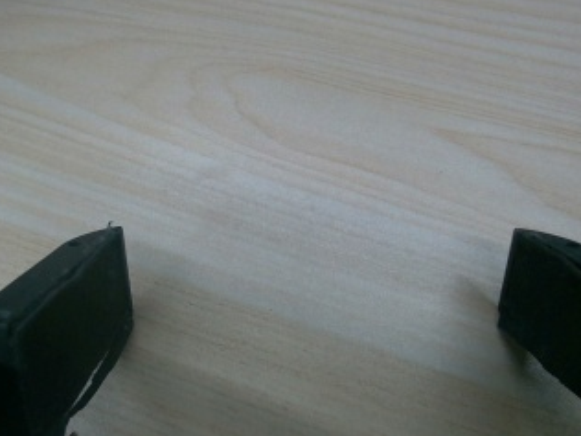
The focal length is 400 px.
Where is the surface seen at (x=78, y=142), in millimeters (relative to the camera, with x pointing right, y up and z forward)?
(-65, 23, 120)

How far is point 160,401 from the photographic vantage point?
0.088 m

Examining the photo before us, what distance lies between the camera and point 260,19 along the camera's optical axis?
5.81 inches

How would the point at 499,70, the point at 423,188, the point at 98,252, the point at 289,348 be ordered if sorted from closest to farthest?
the point at 98,252, the point at 289,348, the point at 423,188, the point at 499,70

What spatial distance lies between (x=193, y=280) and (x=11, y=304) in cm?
4.8

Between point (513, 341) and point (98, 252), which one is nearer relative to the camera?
point (98, 252)

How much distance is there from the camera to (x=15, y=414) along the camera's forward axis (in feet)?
0.175

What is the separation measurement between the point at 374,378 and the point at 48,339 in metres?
0.067

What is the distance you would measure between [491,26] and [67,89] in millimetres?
152

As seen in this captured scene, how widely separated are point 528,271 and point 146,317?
0.084m

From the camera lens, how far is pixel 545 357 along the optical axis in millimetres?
76

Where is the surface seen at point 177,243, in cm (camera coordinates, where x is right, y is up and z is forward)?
(-3.0, -0.7, 10.5)

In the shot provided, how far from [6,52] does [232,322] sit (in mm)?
128

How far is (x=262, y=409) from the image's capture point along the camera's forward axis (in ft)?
0.288

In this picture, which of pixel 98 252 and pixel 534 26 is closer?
pixel 98 252

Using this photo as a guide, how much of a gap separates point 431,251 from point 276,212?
0.042 meters

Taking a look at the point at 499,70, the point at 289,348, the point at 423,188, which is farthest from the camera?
the point at 499,70

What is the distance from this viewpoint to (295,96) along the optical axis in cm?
13.0

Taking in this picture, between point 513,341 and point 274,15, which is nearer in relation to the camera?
point 513,341

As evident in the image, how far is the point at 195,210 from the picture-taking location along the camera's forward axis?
0.110m

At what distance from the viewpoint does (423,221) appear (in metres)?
0.110

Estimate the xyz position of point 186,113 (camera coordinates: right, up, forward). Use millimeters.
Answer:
(-33, 33, 126)

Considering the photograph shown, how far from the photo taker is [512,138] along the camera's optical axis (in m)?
0.124
